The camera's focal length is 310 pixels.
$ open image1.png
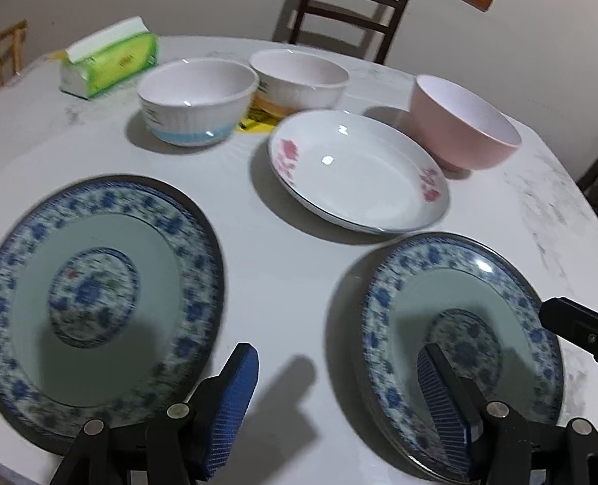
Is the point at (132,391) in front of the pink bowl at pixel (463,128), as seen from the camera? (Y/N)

Y.

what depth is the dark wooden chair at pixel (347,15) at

32.7 in.

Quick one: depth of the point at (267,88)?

11.2 in.

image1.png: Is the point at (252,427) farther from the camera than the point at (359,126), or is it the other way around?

The point at (359,126).

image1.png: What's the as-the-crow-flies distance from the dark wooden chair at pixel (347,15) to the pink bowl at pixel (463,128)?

34.0 in.

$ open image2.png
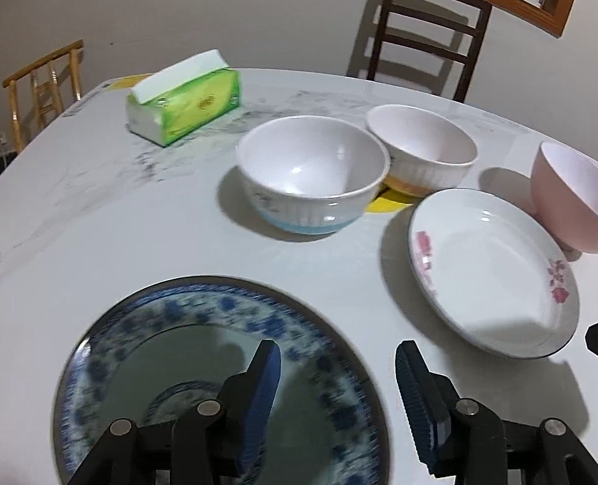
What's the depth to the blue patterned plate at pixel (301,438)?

5.6 in.

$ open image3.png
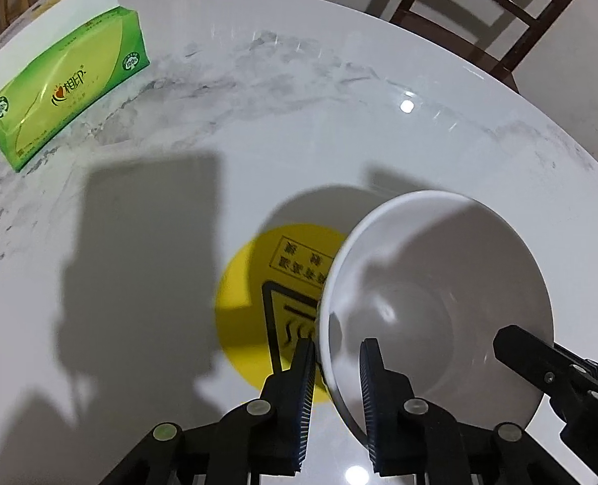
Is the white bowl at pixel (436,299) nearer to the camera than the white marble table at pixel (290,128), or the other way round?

The white bowl.

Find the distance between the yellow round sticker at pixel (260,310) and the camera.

6.2 in.

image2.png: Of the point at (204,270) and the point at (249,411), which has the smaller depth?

The point at (249,411).

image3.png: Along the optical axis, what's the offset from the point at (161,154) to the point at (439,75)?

3.1 in.

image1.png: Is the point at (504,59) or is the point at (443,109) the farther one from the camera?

The point at (504,59).

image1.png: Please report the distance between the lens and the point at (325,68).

13.5 in.

